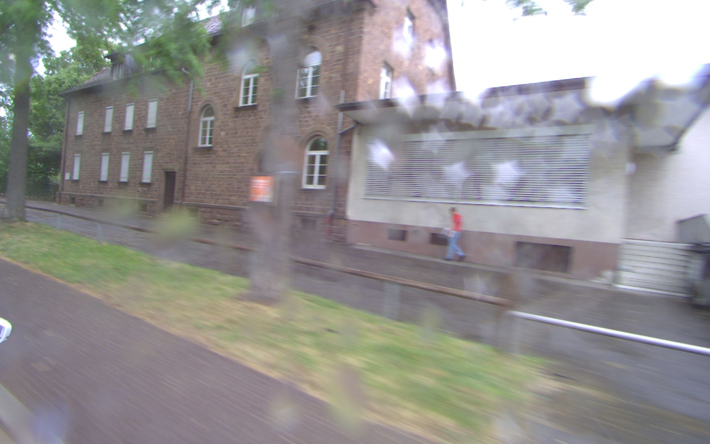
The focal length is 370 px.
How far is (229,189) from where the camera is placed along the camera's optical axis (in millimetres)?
18860

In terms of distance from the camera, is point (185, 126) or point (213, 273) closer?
point (213, 273)

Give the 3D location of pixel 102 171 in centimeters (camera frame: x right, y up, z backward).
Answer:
(-1758, 338, -2600)

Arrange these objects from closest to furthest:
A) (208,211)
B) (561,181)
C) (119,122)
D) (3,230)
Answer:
1. (3,230)
2. (561,181)
3. (208,211)
4. (119,122)

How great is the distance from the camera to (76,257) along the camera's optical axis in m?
7.04

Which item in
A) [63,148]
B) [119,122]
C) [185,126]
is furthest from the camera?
[63,148]

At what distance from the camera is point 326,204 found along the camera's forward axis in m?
15.5

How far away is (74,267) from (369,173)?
1010cm

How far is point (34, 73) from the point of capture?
8484 mm

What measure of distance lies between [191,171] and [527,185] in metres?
17.1

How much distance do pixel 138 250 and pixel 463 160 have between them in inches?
393

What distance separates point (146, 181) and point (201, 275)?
19683 mm

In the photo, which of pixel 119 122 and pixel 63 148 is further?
pixel 63 148

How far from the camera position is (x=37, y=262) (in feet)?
21.1

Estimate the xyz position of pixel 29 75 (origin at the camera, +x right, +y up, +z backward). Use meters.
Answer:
(-7.05, 3.06, -8.14)

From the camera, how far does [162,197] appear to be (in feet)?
72.2

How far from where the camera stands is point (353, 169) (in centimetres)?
1487

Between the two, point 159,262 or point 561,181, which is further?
point 561,181

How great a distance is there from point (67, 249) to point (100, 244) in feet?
2.56

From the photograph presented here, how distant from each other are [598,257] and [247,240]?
11.1 m

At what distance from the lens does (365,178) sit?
47.9ft

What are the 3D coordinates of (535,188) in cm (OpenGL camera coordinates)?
(555, 98, -1130)

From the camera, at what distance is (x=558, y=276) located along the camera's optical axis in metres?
10.8
